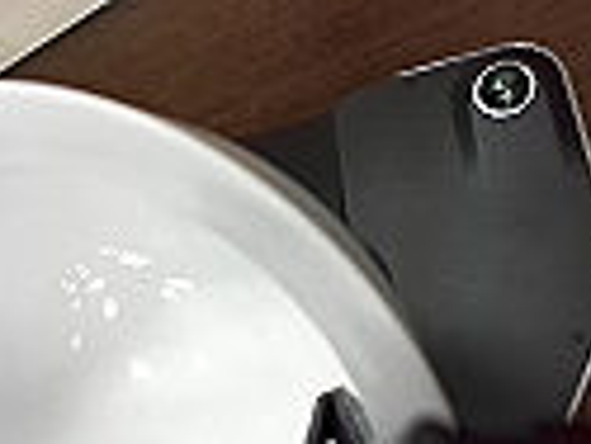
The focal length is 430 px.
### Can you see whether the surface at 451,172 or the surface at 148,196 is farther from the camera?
the surface at 451,172

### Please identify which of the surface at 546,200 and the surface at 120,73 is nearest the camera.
the surface at 546,200

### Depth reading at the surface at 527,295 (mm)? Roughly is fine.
364 millimeters

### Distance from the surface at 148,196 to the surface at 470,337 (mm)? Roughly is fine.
330 millimeters

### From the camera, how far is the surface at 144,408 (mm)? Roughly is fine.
161 millimeters

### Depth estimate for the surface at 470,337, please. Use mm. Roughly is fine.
377 millimeters

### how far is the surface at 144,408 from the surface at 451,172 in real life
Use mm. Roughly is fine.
350 millimeters

